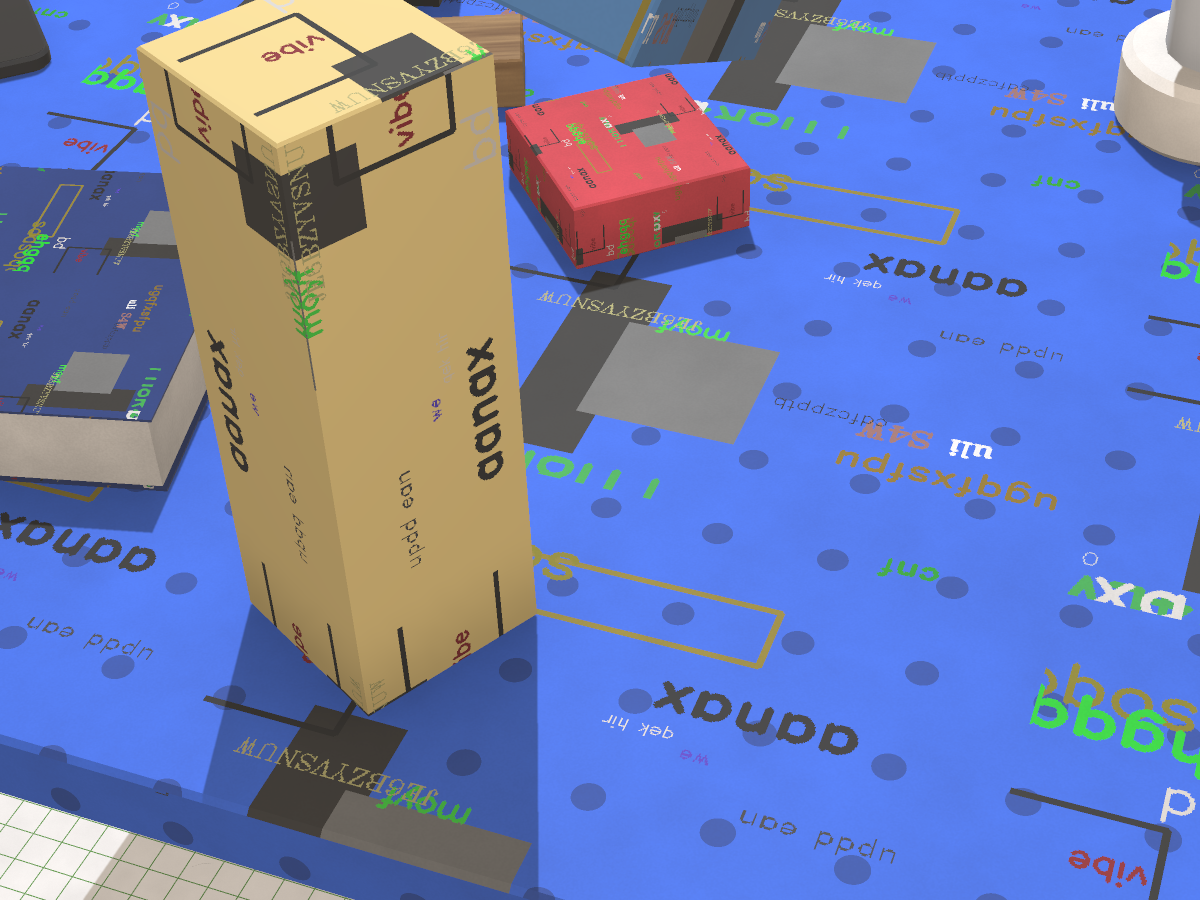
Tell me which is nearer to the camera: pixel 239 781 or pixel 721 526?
pixel 239 781

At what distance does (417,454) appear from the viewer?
0.58 metres

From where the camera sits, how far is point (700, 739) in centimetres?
61.6

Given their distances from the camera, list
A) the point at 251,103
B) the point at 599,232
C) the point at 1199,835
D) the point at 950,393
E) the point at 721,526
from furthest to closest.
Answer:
the point at 599,232
the point at 950,393
the point at 721,526
the point at 1199,835
the point at 251,103

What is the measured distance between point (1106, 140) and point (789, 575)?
304mm

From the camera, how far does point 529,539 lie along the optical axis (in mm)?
636

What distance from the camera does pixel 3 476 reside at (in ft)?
2.36

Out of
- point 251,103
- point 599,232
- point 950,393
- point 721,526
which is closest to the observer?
point 251,103

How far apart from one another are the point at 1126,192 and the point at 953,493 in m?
0.21

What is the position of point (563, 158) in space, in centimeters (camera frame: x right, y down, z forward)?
(-1.5, -11.8, 81.5)

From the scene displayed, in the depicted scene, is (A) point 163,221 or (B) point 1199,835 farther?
(A) point 163,221

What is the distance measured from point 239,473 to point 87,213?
0.712 ft

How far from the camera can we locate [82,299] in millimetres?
746

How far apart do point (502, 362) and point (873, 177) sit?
1.024 ft

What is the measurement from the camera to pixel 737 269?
31.59 inches

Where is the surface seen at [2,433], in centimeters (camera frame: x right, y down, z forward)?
(-20.9, -0.6, 70.7)

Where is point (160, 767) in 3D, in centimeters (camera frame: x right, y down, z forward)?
(-13.4, 9.7, 61.5)

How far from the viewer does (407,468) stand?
0.58 meters

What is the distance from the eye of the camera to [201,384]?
74.8 centimetres

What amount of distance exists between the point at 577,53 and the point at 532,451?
28.4cm

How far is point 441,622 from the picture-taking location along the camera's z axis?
628mm

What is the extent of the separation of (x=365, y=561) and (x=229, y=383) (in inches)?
2.58

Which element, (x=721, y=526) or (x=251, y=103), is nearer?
(x=251, y=103)
